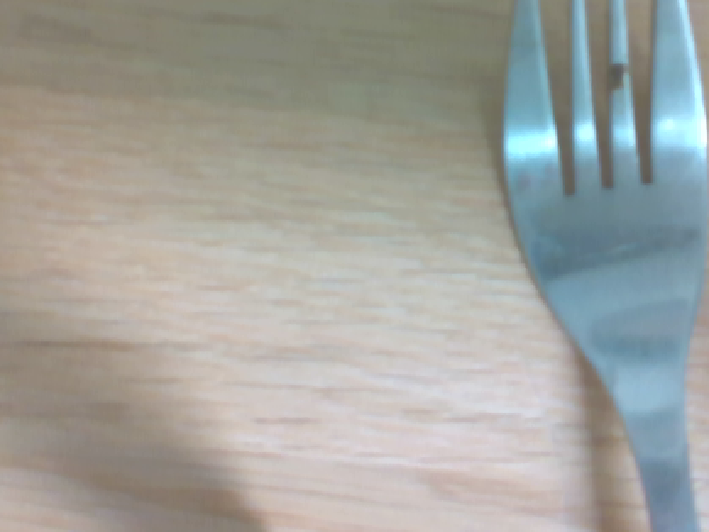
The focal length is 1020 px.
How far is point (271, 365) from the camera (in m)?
0.148
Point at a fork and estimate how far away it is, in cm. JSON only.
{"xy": [615, 256], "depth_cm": 14.3}
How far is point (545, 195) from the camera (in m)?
0.145
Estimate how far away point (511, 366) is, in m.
0.147
